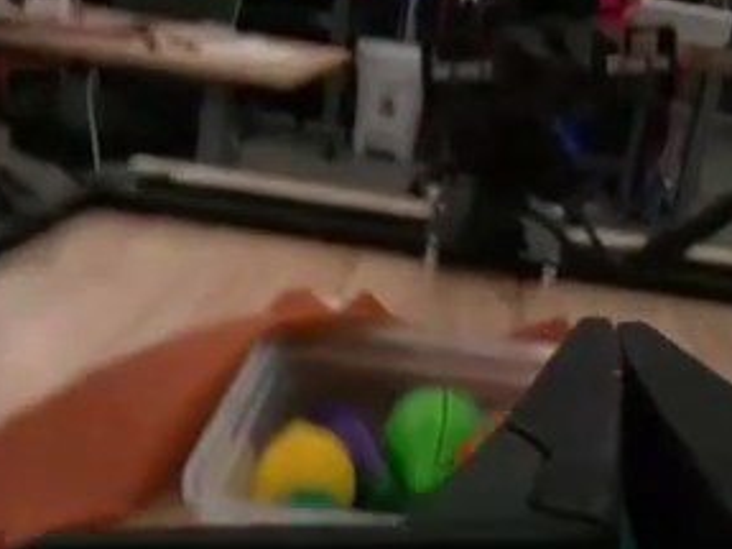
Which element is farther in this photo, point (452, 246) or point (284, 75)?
point (284, 75)

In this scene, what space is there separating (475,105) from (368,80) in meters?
4.165

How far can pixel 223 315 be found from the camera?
62.5 cm

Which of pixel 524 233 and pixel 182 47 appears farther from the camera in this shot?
pixel 182 47

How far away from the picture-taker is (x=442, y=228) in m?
0.776

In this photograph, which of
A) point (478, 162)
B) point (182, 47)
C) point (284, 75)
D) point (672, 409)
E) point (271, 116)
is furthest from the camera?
point (271, 116)

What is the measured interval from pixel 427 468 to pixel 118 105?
8.676ft

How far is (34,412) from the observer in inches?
17.75

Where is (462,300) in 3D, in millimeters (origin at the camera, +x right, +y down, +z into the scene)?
(82, 21, 690)

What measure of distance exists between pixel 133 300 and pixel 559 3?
0.372m

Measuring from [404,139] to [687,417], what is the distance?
4702 mm

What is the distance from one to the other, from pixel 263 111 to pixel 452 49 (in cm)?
472.3

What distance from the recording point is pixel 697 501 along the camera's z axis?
0.215 feet

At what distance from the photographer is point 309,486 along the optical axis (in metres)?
0.375

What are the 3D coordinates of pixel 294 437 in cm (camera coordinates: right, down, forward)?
(-3.0, 7.3, 39.2)

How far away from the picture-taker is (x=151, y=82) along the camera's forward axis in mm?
2804

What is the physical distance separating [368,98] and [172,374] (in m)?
4.358

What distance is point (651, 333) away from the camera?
98 mm

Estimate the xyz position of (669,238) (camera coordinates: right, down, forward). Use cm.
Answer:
(28.3, -3.2, 73.6)

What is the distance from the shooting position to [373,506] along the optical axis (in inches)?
15.56

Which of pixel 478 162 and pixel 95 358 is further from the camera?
pixel 478 162

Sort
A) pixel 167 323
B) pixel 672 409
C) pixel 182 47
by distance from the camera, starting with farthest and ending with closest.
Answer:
pixel 182 47 → pixel 167 323 → pixel 672 409

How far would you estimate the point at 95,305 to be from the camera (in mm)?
622
